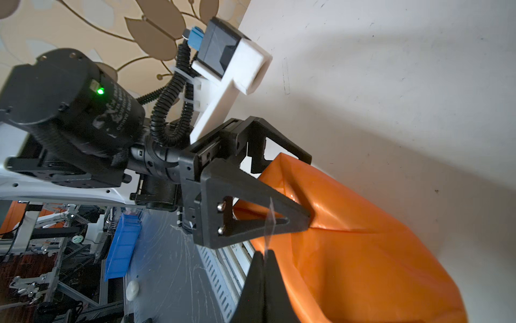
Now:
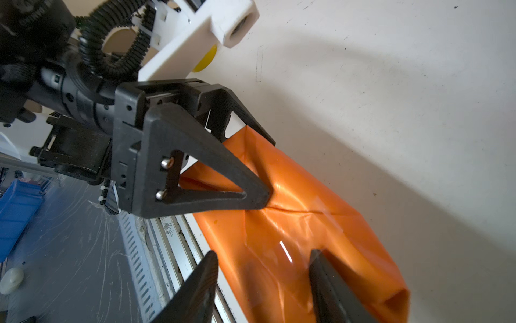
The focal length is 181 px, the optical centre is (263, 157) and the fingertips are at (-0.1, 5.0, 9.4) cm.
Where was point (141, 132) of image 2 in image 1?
[200, 185]
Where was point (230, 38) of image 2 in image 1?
[254, 87]
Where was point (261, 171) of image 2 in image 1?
[300, 195]
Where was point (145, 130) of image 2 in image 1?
[202, 187]
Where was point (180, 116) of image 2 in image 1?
[224, 169]
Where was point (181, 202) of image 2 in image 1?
[237, 233]
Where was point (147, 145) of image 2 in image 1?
[206, 197]
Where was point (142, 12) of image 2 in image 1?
[184, 88]
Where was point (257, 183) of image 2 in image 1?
[297, 209]
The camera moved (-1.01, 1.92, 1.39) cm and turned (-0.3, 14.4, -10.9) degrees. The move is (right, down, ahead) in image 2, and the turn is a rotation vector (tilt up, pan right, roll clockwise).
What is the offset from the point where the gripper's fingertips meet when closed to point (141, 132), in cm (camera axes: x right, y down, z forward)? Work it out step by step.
Same point in image 1: (200, 185)
Lens distortion: small, but non-square pixels can throw off triangulation
Estimated depth ≈ 10.2 cm
Right of the camera ≈ -7.0 cm
Down from the camera ≈ -1.3 cm
From the fingertips = (right, down, depth) − fingertips = (-7.0, -1.3, 10.2) − (-0.1, 5.0, 9.4) = (-6.9, -6.3, 0.8) cm
Between the fingers? no
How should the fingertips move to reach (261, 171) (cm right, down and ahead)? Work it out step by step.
Same point in image 1: (300, 195)
Lens distortion: small, but non-square pixels can throw off triangulation
Estimated depth ≈ 12.4 cm
Right of the camera = (x − centre x) × depth ÷ focal length = (261 − 263) × 12.4 ÷ 181 = -0.1 cm
Down from the camera = (y − centre y) × depth ÷ focal length = (171 − 157) × 12.4 ÷ 181 = 1.0 cm
From the fingertips = (right, down, depth) − fingertips = (-0.1, 1.0, 12.4) − (-0.1, 5.0, 9.4) = (0.0, -4.0, 3.0) cm
Between the fingers? no
